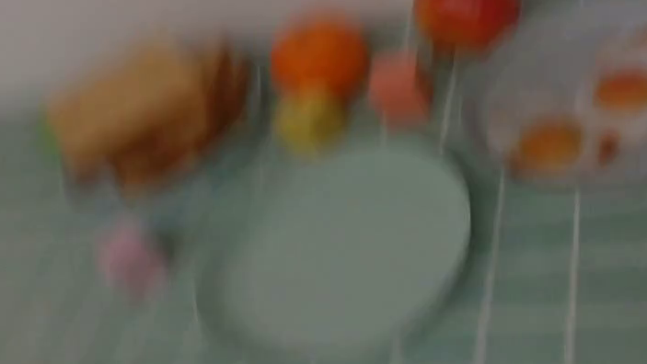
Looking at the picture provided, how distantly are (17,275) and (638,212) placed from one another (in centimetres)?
47.3

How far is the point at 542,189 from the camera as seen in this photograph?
0.497m

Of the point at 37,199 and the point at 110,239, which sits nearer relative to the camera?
the point at 110,239

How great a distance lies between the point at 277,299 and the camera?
1.748 feet

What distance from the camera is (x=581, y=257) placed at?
45.2cm

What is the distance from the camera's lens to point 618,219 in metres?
0.457

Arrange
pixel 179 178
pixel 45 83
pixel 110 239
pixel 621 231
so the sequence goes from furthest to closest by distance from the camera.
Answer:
pixel 45 83 > pixel 179 178 > pixel 110 239 > pixel 621 231

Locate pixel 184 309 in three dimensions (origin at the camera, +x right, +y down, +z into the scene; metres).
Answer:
(-0.091, 0.085, 0.567)

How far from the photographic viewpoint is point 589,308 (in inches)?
16.91

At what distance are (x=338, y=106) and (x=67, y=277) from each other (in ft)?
0.786

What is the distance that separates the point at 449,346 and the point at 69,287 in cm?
31.6

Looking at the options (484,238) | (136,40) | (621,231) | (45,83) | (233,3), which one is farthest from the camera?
(45,83)

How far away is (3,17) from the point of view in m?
0.794

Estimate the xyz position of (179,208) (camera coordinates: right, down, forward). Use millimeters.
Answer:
(-109, 20, 649)

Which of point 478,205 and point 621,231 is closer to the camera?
point 621,231

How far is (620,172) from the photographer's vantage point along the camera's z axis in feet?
1.545

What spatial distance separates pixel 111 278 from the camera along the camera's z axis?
2.053 feet

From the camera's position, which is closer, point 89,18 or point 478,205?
point 478,205

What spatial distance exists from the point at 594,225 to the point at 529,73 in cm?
14.4

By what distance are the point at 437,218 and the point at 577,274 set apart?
99 millimetres

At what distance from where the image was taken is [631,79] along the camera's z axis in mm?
508

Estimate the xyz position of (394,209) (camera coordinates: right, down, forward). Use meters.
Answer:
(0.046, 0.018, 0.538)

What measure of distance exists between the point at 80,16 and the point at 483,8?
382mm
